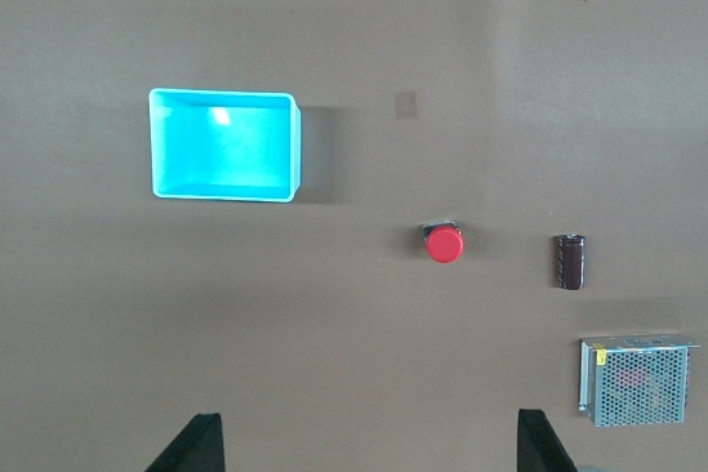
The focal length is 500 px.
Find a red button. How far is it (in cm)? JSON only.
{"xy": [445, 241], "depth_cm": 52.0}
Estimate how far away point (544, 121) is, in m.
0.575
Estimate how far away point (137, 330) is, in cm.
60.9
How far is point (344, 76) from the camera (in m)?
0.564
